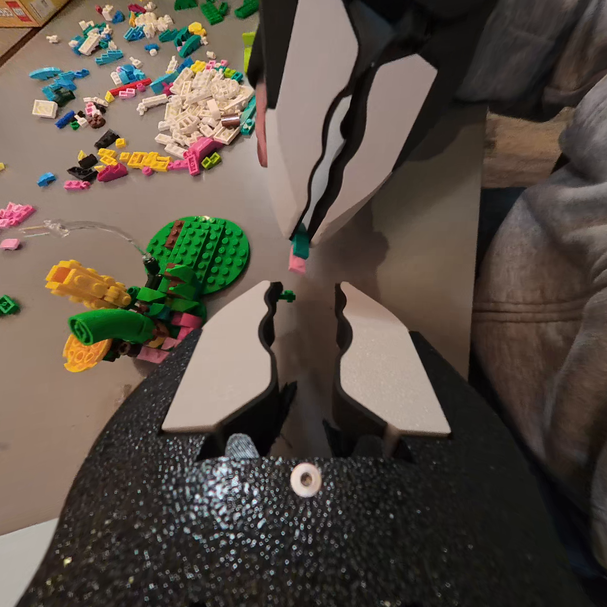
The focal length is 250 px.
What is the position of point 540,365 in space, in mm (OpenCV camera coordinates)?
(167, 44, 179)

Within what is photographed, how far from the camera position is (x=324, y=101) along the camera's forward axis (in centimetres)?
10.5

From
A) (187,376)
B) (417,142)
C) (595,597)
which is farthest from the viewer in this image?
(595,597)

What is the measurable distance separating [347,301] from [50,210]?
28.0cm

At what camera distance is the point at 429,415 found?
6.6 cm

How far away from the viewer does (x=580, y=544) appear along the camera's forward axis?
20.7cm

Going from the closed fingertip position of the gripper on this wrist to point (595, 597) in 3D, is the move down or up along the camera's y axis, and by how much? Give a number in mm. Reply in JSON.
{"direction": "down", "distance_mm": 306}

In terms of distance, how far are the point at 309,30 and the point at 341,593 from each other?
15.3 cm

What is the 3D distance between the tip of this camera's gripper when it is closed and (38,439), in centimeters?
18.2

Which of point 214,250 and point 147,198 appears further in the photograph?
point 147,198

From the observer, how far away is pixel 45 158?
0.251 metres

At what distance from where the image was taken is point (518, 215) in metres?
0.221

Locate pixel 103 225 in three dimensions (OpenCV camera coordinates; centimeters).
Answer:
(-16.5, -6.4, 21.0)

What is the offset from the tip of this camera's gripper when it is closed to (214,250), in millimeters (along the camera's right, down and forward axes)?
(-64, -28, 37)

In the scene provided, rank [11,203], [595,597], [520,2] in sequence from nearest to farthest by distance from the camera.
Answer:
[520,2]
[11,203]
[595,597]

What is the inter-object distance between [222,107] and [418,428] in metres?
0.302

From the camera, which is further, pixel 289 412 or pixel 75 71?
pixel 75 71

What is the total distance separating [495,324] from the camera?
0.644 feet

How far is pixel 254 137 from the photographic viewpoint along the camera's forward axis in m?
0.231

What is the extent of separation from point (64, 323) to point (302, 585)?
222mm

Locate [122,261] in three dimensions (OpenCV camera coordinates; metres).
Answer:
(-0.139, -0.032, 0.195)

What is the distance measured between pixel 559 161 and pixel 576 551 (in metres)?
0.386

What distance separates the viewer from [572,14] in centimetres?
17.5

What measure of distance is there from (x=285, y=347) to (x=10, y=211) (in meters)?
0.273

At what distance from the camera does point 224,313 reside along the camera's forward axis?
10.2 centimetres

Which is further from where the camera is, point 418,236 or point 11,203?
point 11,203

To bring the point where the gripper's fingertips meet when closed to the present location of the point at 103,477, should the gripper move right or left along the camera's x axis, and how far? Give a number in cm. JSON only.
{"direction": "left", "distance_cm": 4.2}
